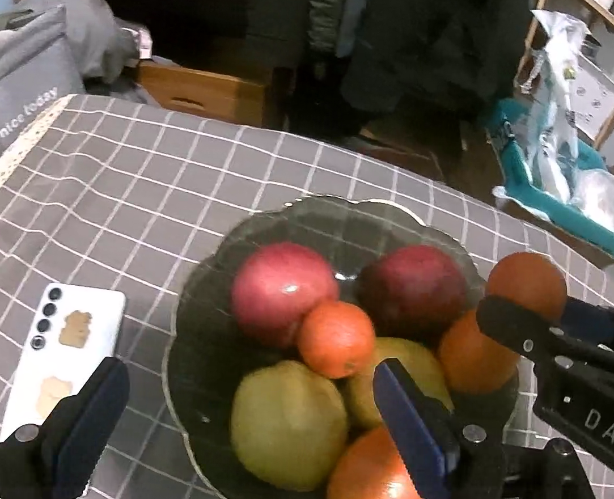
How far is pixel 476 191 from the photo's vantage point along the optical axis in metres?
0.573

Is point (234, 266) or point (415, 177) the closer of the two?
point (234, 266)

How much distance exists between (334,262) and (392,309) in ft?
0.226

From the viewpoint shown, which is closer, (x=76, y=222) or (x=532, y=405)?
(x=532, y=405)

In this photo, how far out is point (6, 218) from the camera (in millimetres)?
239

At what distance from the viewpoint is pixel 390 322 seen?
9.43 inches

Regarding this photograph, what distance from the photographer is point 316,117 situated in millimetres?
753

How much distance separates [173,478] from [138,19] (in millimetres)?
951

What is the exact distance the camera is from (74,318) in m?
0.213

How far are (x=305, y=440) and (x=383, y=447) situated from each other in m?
0.041

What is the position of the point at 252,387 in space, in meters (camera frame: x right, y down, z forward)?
(-0.029, 0.077, 0.182)

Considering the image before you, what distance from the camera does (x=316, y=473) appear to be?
15.9 centimetres

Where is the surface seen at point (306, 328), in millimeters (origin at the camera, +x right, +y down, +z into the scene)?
(0, 44, 192)

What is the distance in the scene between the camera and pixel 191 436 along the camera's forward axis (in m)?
0.160

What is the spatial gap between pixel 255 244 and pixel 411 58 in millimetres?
411

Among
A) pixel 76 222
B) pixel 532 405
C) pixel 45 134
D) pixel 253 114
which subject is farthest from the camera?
pixel 253 114

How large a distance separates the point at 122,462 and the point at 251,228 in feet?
0.612

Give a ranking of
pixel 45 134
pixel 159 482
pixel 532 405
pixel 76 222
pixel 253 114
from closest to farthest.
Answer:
pixel 159 482
pixel 532 405
pixel 76 222
pixel 45 134
pixel 253 114

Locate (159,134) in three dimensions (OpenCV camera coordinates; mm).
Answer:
(-148, -121, 321)

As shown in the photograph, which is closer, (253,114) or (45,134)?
(45,134)

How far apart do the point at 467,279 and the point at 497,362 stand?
0.083 meters

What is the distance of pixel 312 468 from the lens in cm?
15.8

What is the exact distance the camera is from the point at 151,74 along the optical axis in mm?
693
